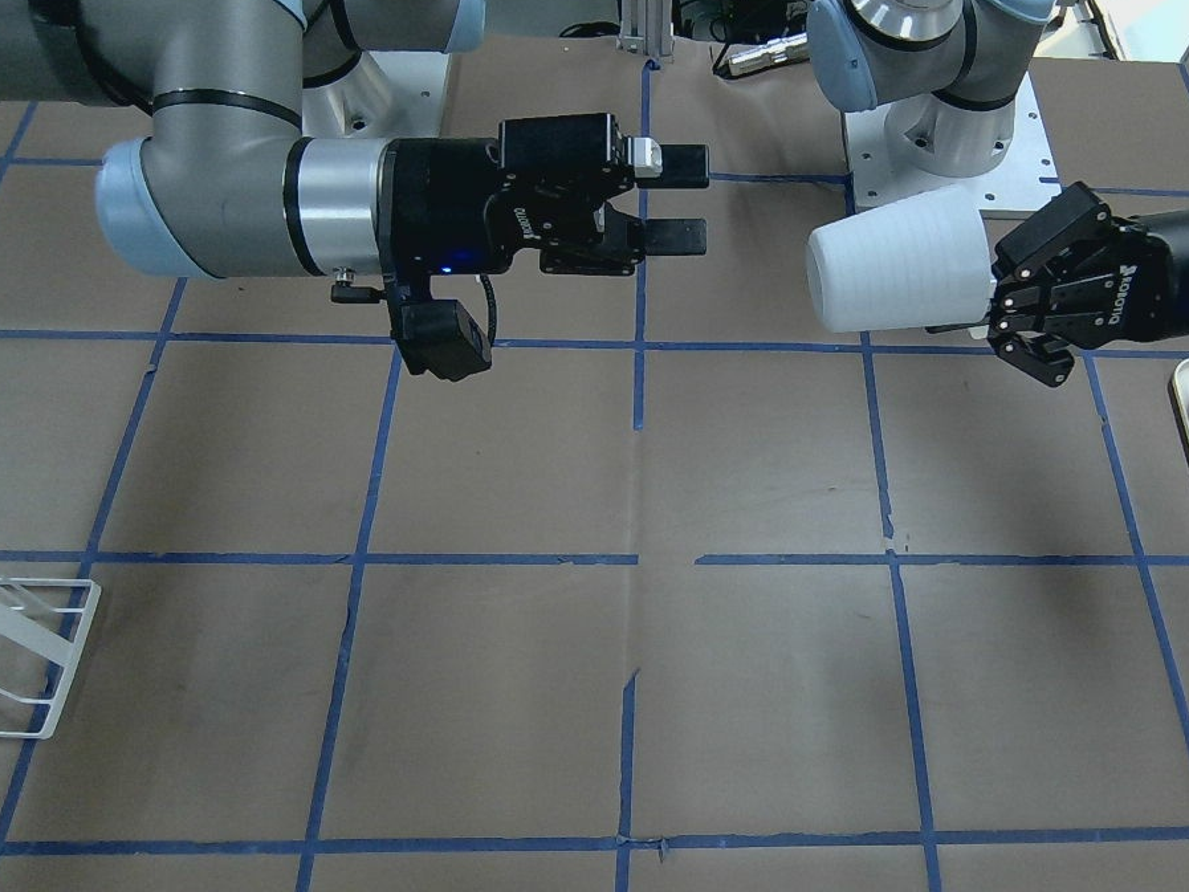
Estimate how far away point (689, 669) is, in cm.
80.3
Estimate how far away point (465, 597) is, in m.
0.83
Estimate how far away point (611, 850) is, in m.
0.73
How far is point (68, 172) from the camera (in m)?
1.05
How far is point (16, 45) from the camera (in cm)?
48.5
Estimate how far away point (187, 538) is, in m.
0.84
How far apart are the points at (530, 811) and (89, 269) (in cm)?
74.1
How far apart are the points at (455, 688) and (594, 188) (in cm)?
49.5
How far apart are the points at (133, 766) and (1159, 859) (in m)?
0.83
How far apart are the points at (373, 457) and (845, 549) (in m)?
0.46
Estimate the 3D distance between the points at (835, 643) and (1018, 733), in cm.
17.1
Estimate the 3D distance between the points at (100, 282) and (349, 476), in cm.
37.4
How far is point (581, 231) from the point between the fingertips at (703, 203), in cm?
7.2
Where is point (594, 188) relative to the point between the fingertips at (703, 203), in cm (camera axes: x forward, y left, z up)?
-4.9, 5.6, -0.4
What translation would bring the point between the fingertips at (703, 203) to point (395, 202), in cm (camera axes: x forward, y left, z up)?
-3.9, 16.1, -0.9
